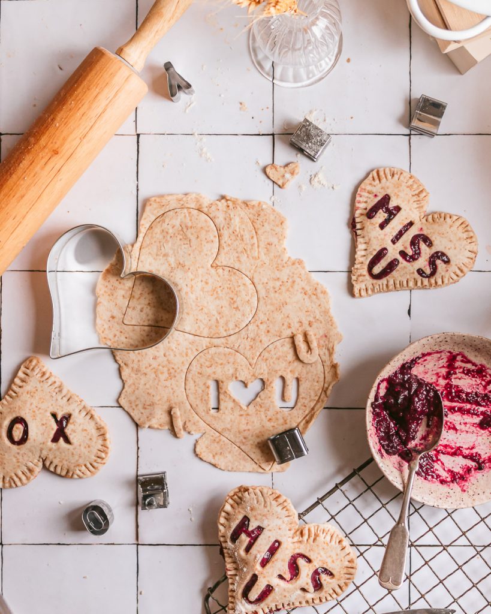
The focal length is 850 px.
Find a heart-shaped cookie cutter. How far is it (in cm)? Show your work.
Position in the image: (123, 274)
Opposite edges: (48, 257), (166, 337)
Size in the image = sqrt((166 - 48)^2 + (337 - 257)^2) = 143 px
Physical size: about 10.2 cm
Depth = focal length * physical size / size in the image = 850 * 10.2 / 143 = 60.6 cm
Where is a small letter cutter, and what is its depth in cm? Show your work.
Position in the image: (428, 116)
Opposite edges: (421, 134), (434, 98)
Size in the image = sqrt((434 - 421)^2 + (134 - 98)^2) = 38 px
Physical size: about 2.7 cm
Depth = focal length * physical size / size in the image = 850 * 2.7 / 38 = 60.4 cm
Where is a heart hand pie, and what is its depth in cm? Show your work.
Position in the image: (405, 237)
Opposite edges: (357, 195), (458, 280)
Size in the image = sqrt((458 - 357)^2 + (280 - 195)^2) = 132 px
Physical size: about 9.4 cm
Depth = focal length * physical size / size in the image = 850 * 9.4 / 132 = 60.5 cm
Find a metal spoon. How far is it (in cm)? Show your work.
Position in the image: (401, 526)
Opposite edges: (386, 587), (436, 388)
Size in the image = sqrt((436 - 386)^2 + (587 - 388)^2) = 205 px
Physical size: about 13.9 cm
Depth = focal length * physical size / size in the image = 850 * 13.9 / 205 = 57.6 cm
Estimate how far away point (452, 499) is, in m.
0.596
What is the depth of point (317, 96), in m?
0.621
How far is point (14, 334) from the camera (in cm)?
63.5
